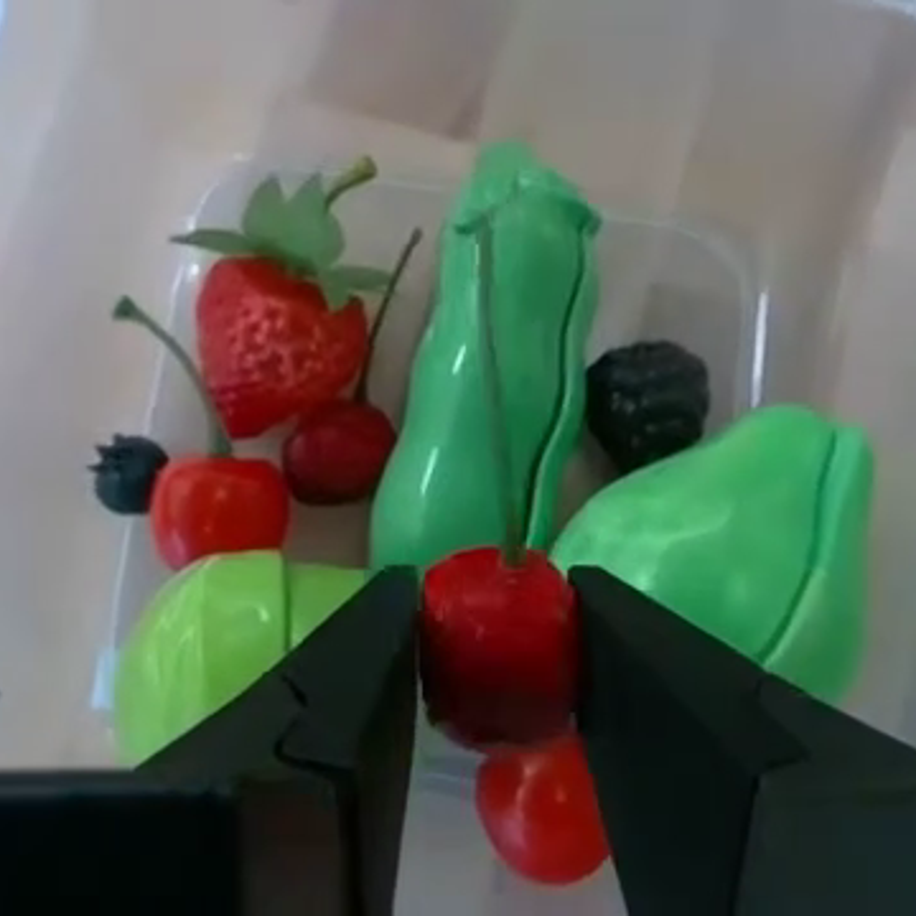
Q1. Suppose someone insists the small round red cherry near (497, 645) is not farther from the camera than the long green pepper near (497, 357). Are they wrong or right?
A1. Right

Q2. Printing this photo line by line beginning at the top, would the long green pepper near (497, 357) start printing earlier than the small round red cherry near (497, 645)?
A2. Yes

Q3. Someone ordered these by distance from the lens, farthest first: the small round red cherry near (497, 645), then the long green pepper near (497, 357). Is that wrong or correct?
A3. Wrong

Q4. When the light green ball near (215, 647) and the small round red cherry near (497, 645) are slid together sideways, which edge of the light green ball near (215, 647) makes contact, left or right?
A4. Right

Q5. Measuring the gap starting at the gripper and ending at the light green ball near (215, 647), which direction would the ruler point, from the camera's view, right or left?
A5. Left

